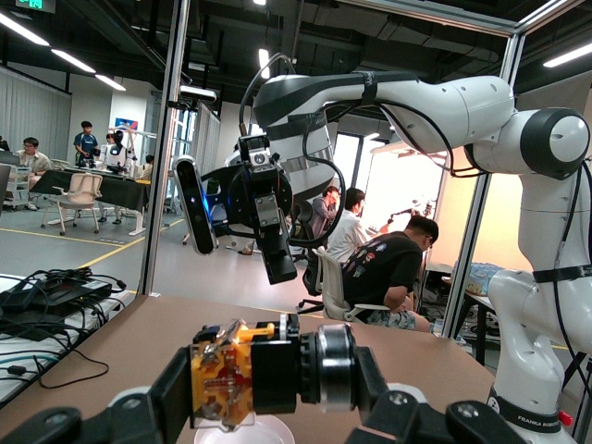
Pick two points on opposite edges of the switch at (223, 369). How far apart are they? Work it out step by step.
Physical size ≈ 2.5 cm
Opposite edges: (191, 360), (251, 377)
Apparent size = √((251 − 191)² + (377 − 360)²) = 62 px
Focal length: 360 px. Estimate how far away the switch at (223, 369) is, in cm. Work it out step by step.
Distance from the camera = focal length × physical size / apparent size = 360 × 2.5 / 62 = 14.5 cm
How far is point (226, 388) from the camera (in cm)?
14.0
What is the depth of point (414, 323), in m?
1.871
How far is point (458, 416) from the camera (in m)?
0.100
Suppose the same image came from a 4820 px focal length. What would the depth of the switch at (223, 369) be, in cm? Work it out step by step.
Distance from the camera = focal length × physical size / apparent size = 4820 × 2.5 / 62 = 194.4 cm
